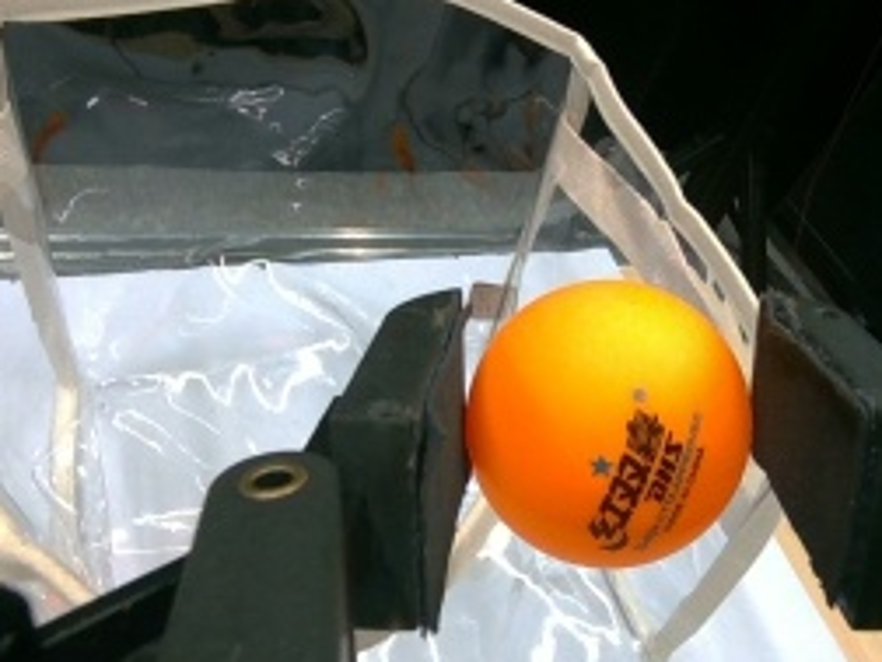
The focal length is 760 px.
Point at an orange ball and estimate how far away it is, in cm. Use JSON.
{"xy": [610, 422], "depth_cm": 7.6}
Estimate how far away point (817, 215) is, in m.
1.548
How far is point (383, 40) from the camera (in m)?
0.327
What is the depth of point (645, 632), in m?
0.366
